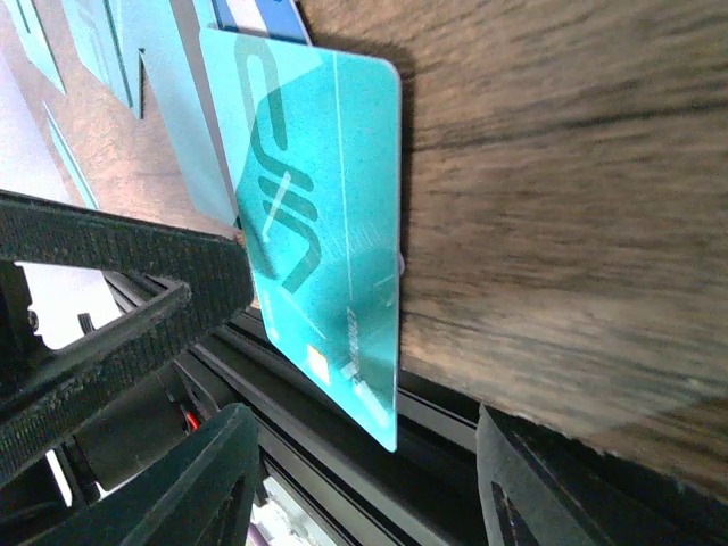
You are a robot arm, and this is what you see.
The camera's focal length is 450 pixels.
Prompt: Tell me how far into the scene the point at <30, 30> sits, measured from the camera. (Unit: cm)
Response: Around 24.6 centimetres

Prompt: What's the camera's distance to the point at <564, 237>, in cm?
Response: Around 4.9 centimetres

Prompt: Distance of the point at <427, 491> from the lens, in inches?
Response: Around 4.3 inches

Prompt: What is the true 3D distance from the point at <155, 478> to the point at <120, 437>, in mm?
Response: Around 212 millimetres

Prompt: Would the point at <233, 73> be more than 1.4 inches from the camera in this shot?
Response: Yes

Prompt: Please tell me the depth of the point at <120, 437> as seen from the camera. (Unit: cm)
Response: Around 23.9 centimetres

